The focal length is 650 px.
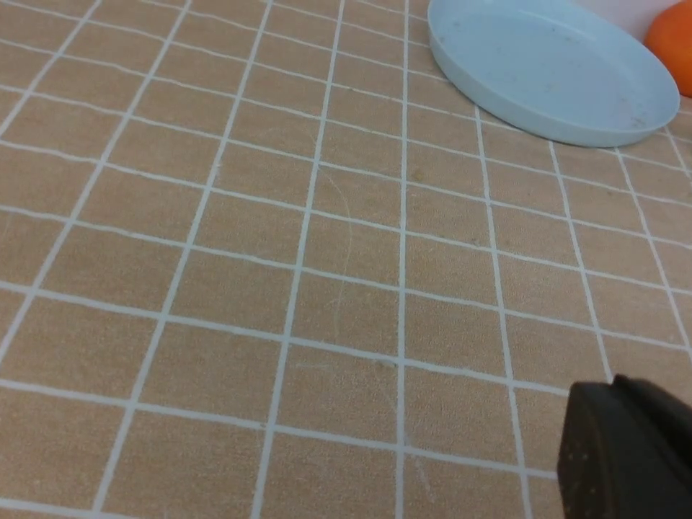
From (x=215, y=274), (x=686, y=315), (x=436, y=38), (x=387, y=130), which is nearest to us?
(x=215, y=274)

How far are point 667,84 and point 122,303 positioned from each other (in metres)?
0.41

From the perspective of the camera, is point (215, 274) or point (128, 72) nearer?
point (215, 274)

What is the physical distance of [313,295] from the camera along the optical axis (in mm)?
274

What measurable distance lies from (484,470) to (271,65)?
10.38 inches

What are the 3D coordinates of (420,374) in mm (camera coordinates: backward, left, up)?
(-259, -30, -46)

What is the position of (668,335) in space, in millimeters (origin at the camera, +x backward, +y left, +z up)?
(-311, -155, -37)

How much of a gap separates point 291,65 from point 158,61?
0.08m

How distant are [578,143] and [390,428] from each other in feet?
0.83

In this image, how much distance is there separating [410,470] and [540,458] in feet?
0.18

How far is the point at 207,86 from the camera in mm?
360

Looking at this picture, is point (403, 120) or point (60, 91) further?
point (403, 120)

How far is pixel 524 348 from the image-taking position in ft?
0.93

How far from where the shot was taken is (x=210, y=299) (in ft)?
0.85

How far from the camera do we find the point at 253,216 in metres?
0.30

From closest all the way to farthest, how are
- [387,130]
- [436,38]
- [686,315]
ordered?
1. [686,315]
2. [387,130]
3. [436,38]

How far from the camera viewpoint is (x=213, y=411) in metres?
0.23

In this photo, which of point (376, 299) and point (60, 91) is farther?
point (60, 91)

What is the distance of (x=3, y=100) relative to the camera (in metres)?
0.31

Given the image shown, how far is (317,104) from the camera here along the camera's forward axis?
0.37 m

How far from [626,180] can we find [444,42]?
157mm

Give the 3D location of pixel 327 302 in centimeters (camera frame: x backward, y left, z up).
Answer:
(-27.3, 0.8, -1.8)

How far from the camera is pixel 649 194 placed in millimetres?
395
